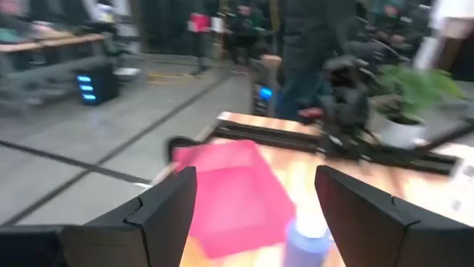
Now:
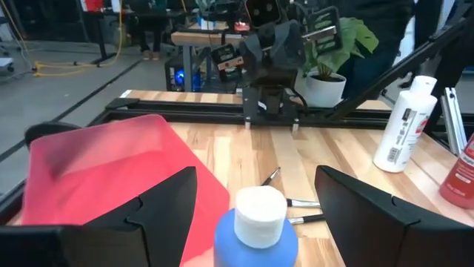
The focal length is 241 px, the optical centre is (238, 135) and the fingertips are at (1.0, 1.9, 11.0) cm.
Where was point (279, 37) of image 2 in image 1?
[350, 99]
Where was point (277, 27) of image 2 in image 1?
[349, 91]
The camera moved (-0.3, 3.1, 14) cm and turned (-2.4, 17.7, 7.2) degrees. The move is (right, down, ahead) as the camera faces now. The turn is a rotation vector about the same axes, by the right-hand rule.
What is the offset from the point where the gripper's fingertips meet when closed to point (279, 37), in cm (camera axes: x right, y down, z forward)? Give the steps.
In image 1: (350, 99)
Lens distortion: small
Corrected for the turn = (350, 99) rotated by (2.4, -17.7, -7.2) degrees = (264, 84)
Parallax in y = 84 - 37 = 47 px
Pixels from centre = 84 - 135 = -51 px
Depth = (focal length · move down - pixels from centre · move ahead) / parallax = (241 · 3.1 - (-51) · 14) / 47 = (747.1 - (-714)) / 47 = 1461.1 / 47 = 31.1 cm
Right of the camera ≈ 5.4 cm
Down from the camera ≈ -12.8 cm
From the fingertips = (right, down, depth) - fingertips = (5.4, -12.8, 31.1) - (1.0, 1.9, 11.0) = (4.4, -14.7, 20.1) cm
Would closing now pinch that exact spot? no
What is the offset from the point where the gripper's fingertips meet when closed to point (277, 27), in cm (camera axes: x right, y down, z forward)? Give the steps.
In image 1: (349, 91)
Lens distortion: small
Corrected for the turn = (349, 91) rotated by (2.4, -17.7, -7.2) degrees = (262, 76)
Parallax in y = 76 - 27 = 49 px
Pixels from centre = 76 - 135 = -59 px
Depth = (focal length · move down - pixels from centre · move ahead) / parallax = (241 · 3.1 - (-59) · 14) / 49 = (747.1 - (-826)) / 49 = 1573.1 / 49 = 32.1 cm
Right of the camera ≈ 5.2 cm
Down from the camera ≈ -14.5 cm
From the fingertips = (right, down, depth) - fingertips = (5.2, -14.5, 32.1) - (1.0, 1.9, 11.0) = (4.2, -16.4, 21.1) cm
Would closing now pinch that exact spot? no
